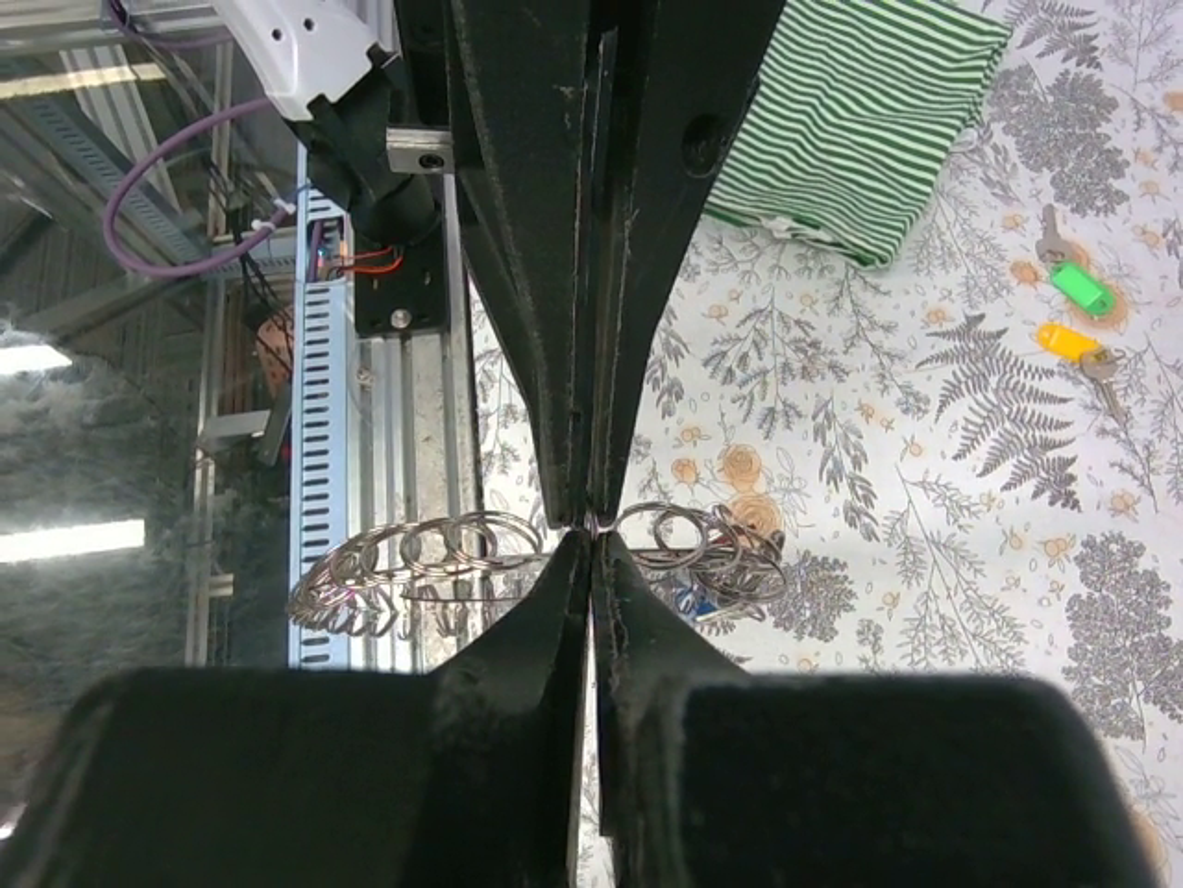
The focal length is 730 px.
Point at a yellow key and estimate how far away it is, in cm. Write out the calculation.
Location: (1065, 343)
Edges: (1039, 329), (1085, 353)
Size in pixels = √((1085 - 1039)² + (353 - 329)²) = 52 px
True size ≈ 3.6 cm
Depth = focal length · true size / size in pixels = 730 · 3.6 / 52 = 50.5 cm
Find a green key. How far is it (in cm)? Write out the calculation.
Location: (1074, 282)
Edges: (1058, 267), (1108, 310)
Size in pixels = √((1108 - 1058)² + (310 - 267)²) = 66 px
True size ≈ 4.8 cm
Depth = focal length · true size / size in pixels = 730 · 4.8 / 66 = 53.1 cm
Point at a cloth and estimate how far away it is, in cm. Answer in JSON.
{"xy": [873, 87], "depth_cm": 58.4}
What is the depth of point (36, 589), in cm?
48.6
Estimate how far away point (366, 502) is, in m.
0.501
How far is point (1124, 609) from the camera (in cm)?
46.7
